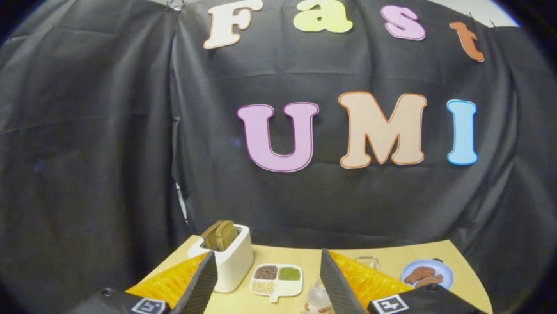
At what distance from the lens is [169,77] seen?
836mm

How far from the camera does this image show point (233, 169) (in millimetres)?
835

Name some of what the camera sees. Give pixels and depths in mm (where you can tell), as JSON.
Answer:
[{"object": "clear cup", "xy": [367, 261]}, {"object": "white toaster", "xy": [229, 259], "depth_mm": 465}]

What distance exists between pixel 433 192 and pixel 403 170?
0.628 feet

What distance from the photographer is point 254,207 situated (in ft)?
2.77

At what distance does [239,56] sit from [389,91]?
0.60 metres

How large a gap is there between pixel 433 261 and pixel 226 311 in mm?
676

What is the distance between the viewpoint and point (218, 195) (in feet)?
2.84

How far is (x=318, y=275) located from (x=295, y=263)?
101 mm

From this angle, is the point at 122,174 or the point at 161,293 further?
the point at 122,174

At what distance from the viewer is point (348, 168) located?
0.74m

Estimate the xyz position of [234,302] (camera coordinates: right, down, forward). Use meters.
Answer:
(-0.121, 0.454, 0.435)

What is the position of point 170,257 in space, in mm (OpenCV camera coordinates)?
(-404, 419, 621)

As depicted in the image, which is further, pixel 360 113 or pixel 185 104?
pixel 185 104

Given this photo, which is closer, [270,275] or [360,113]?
[270,275]

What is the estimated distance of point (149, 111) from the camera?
771 millimetres

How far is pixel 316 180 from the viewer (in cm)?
77.6

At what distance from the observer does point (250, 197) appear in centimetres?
84.2
